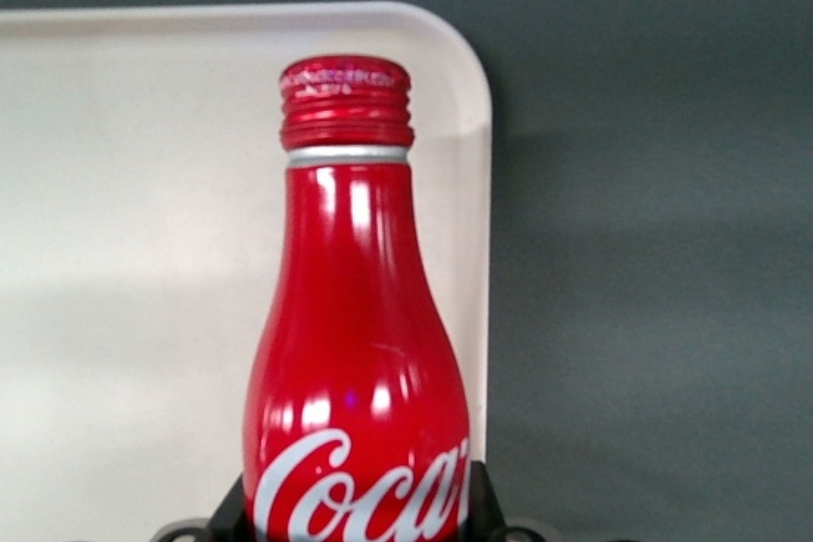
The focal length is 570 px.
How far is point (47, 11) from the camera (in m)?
0.20
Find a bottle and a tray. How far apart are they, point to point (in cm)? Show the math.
Bottle: at (356, 426), depth ≈ 10.2 cm
Tray: at (101, 160), depth ≈ 20.1 cm
Gap across the image ≈ 12.1 cm
Depth gap = 20.1 − 10.2 = 9.9 cm
Distance = √(gap across the image² + depth gap²) = √(12.1² + 9.9²) = 15.6 cm
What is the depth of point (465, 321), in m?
0.20
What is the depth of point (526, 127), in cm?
19.5
